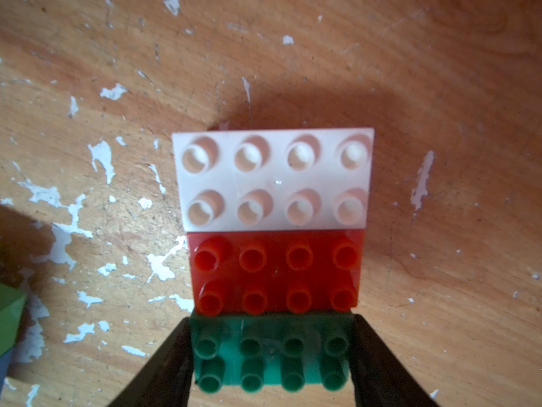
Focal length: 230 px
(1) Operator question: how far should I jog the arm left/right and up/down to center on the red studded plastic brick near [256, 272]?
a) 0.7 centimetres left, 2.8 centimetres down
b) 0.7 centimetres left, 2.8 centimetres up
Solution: b
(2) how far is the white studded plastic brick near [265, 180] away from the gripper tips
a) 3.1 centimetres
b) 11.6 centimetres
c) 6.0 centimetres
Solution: c
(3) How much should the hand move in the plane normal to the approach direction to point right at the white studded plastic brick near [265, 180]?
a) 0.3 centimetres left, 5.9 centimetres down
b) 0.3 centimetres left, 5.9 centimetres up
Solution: b
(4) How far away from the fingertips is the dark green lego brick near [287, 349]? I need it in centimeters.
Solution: 1.1 centimetres.
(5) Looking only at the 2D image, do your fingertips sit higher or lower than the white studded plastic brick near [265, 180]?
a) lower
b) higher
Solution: a
